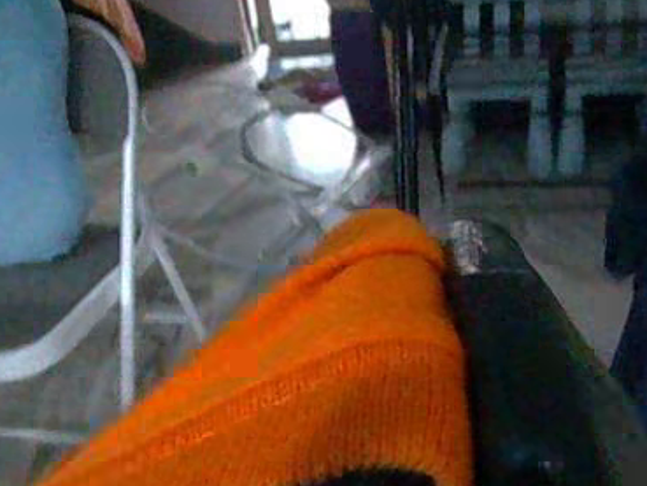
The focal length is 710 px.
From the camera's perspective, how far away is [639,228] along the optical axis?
66.9 cm

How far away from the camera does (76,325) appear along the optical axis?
38.36 inches

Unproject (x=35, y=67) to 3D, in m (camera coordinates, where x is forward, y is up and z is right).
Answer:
(1.021, 0.249, -0.406)

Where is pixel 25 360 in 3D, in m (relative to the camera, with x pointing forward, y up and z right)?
(0.909, -0.146, -0.371)

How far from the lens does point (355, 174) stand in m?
1.650

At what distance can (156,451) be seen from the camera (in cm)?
6.9

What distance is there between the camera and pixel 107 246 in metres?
1.117

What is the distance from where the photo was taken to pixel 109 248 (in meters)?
1.111

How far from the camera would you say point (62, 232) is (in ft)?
3.504

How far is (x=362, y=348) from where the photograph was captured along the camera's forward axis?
6.2 cm

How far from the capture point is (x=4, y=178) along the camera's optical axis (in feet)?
3.430

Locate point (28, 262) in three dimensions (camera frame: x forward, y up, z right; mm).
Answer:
(1087, -28, -439)
